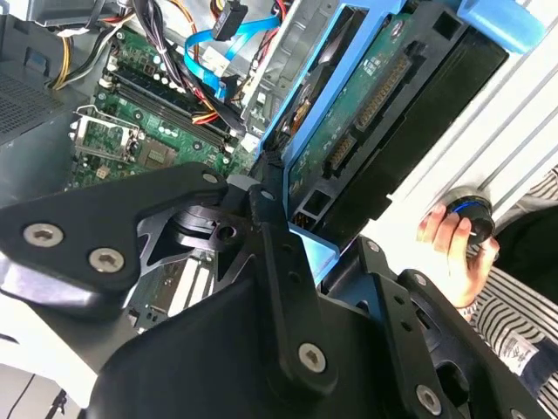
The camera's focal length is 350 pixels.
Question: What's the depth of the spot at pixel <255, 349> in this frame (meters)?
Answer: around 0.07 m

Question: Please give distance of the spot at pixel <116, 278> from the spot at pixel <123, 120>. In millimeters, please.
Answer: around 382 mm

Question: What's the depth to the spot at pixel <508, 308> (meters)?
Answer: around 0.63 m

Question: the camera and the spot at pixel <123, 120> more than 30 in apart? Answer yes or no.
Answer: no

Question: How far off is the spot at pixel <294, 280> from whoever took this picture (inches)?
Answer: around 3 in

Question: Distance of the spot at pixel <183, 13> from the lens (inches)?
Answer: around 14 in

